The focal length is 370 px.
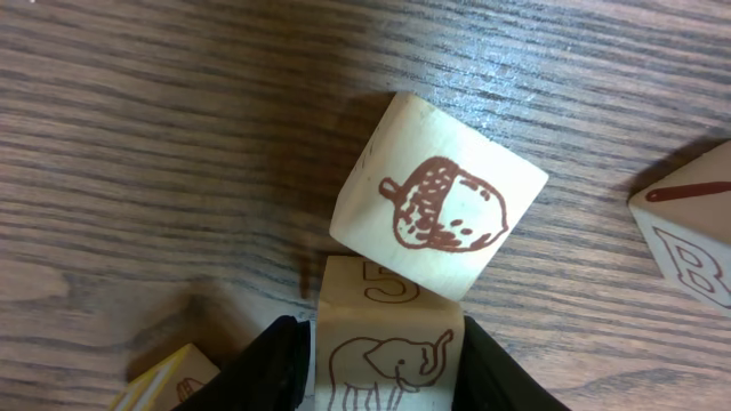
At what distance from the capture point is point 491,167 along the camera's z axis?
6.6 centimetres

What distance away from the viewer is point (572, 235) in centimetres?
10.5

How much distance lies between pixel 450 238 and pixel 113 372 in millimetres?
118

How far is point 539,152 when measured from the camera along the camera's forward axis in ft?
0.323

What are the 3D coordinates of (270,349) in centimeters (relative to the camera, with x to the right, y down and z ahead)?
(-1.9, 2.9, 7.4)

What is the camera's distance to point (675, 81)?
0.093 m

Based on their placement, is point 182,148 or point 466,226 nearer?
point 466,226

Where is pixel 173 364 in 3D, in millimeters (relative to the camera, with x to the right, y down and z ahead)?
(-55, 45, 105)

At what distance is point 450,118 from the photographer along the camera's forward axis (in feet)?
0.211

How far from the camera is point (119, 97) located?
9.4 cm

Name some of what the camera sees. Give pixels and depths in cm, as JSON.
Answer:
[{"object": "yellow-edged cube", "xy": [171, 383], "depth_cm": 9.7}, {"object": "lettered cube", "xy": [691, 233], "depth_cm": 8.0}, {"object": "tilted acorn cube", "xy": [438, 195], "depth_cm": 6.8}]

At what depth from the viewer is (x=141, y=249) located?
105mm

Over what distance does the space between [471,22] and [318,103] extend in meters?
0.042

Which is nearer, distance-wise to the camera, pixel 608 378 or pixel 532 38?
pixel 532 38

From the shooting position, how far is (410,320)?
0.257 ft

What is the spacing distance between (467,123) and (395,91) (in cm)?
2.0

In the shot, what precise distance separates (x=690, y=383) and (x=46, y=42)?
0.212 meters

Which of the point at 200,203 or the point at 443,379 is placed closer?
the point at 443,379
